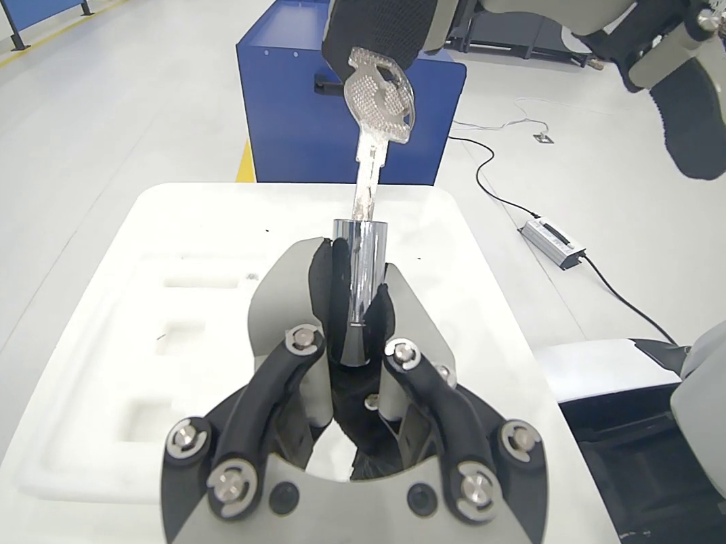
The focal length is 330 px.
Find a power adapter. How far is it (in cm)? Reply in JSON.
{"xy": [539, 231], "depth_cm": 151.0}
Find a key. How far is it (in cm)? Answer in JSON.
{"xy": [379, 105], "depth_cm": 12.0}
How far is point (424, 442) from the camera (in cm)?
7.4
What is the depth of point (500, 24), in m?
3.565
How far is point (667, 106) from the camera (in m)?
0.108
